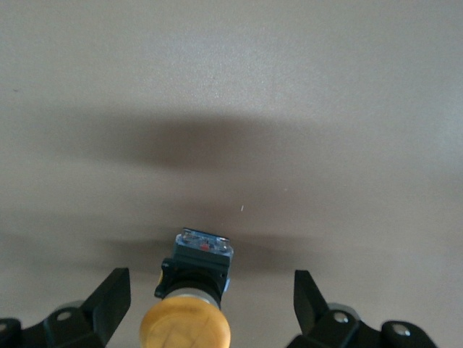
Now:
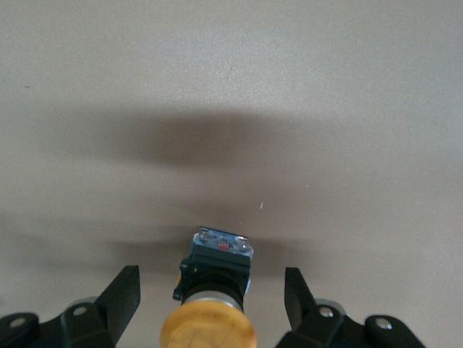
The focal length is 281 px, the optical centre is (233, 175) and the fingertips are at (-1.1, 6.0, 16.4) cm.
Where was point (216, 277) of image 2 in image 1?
[196, 275]
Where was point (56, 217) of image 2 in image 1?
[42, 217]
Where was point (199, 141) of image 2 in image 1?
[183, 145]
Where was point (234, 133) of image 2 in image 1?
[217, 137]
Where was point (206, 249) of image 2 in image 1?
[188, 249]
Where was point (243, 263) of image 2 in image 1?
[222, 263]
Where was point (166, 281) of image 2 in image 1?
[149, 280]
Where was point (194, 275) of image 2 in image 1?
[175, 274]
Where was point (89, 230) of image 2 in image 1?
[75, 230]
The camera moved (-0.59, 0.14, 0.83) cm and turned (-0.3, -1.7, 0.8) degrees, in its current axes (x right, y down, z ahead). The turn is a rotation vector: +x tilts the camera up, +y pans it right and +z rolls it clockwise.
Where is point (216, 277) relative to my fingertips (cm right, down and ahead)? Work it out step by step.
Same point in image 1: (196, 275)
Lens distortion: small
Corrected for the turn = (196, 275) rotated by (0.3, 1.7, -0.8) degrees = (206, 273)
Shift in x = 206 − 216 = -10 px
Pixels from centre = 206 − 233 = -27 px
Depth = (focal length × move right − pixels from centre × move ahead) ÷ shift = (281 × (-0.59) − (-27) × 0.83) ÷ (-10) = (-165.79 − (-22.41)) ÷ (-10) = -143.38 ÷ (-10) = 14.3 cm
Right of the camera = (x − centre x) × depth ÷ focal length = (216 − 233) × 14.3 ÷ 281 = -0.9 cm
Down from the camera = (y − centre y) × depth ÷ focal length = (277 − 175) × 14.3 ÷ 281 = 5.2 cm
Offset = (right, down, depth) − fingertips = (-0.9, 5.2, 14.3) − (-1.1, 6.0, 16.4) = (0.2, -0.8, -2.1) cm
Between the fingers? yes
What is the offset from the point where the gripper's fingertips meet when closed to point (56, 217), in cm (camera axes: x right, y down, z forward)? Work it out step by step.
Same point in image 1: (42, 217)
Lens distortion: small
Corrected for the turn = (42, 217) rotated by (0.3, 1.7, -0.8) degrees = (55, 217)
Shift in x = 55 − 56 = -1 px, too small to triangulate
Estimated depth ≈ 17.5 cm
Right of the camera = (x − centre x) × depth ÷ focal length = (56 − 233) × 17.5 ÷ 281 = -11.0 cm
Down from the camera = (y − centre y) × depth ÷ focal length = (217 − 175) × 17.5 ÷ 281 = 2.6 cm
Offset = (right, down, depth) − fingertips = (-11.0, 2.6, 17.5) − (-1.1, 6.0, 16.4) = (-9.9, -3.4, 1.1) cm
Between the fingers? no
